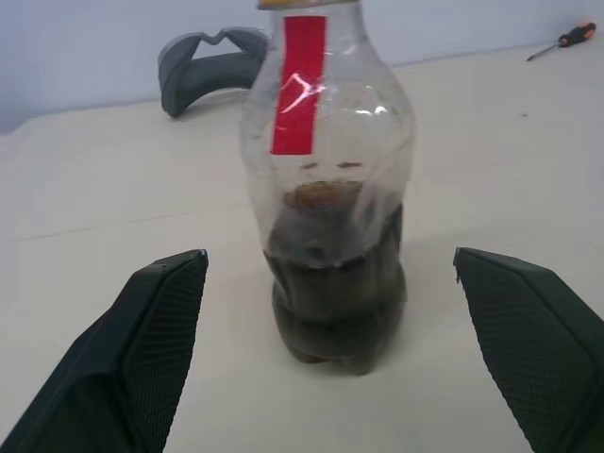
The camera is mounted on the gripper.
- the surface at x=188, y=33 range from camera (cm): 50.5
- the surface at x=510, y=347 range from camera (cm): 7.6
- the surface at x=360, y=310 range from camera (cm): 14.7
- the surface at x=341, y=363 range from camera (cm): 17.2
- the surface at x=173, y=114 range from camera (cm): 48.7
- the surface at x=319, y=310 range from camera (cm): 14.6
